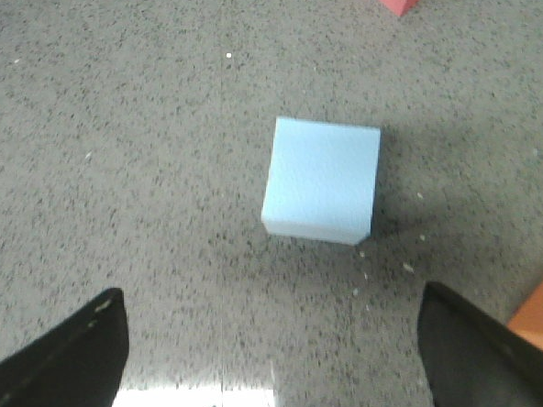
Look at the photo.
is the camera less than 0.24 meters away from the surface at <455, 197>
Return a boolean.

False

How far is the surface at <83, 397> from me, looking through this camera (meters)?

0.092 meters.

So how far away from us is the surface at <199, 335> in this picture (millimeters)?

296 millimeters.

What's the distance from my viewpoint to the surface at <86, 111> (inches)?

13.0 inches.

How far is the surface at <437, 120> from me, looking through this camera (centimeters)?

31.9 centimeters.

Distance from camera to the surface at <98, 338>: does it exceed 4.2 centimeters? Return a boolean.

True

